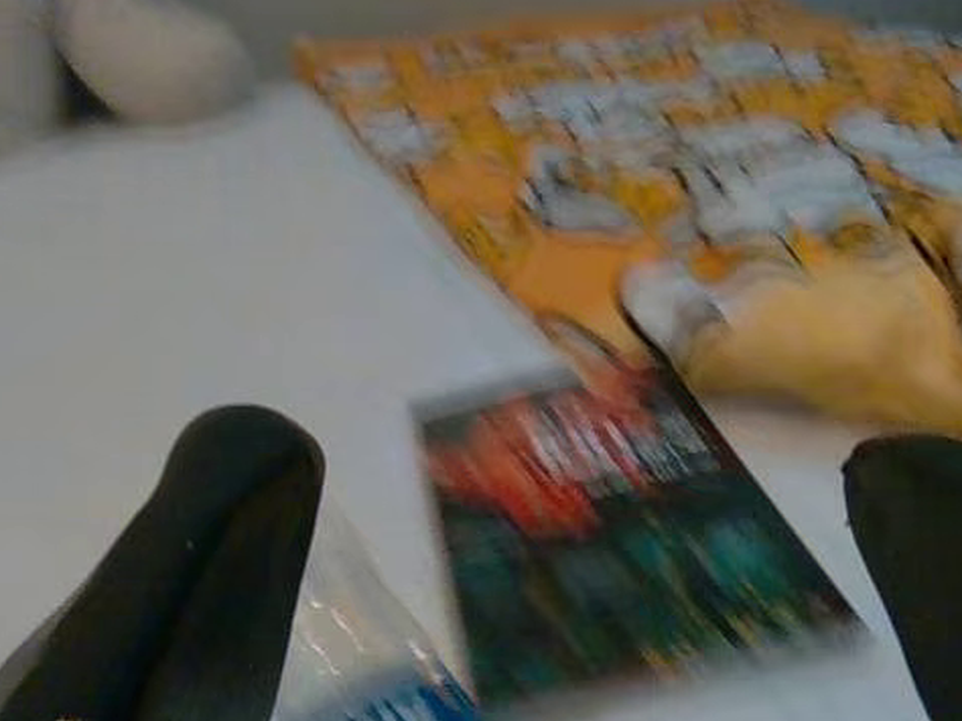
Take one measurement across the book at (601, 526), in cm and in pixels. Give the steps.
Physical size ≈ 13.9 cm
Endpoints: (447, 561), (762, 490)
Size in the image = sqrt((762 - 447)^2 + (561 - 490)^2) = 323 px
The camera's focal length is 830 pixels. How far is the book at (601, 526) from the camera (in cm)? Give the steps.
Depth = focal length * physical size / size in the image = 830 * 13.9 / 323 = 35.7 cm
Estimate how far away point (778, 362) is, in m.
0.401
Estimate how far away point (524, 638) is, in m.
0.306
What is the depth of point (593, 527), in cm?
35.2
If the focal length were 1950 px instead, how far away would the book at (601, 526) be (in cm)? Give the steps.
Depth = focal length * physical size / size in the image = 1950 * 13.9 / 323 = 83.9 cm
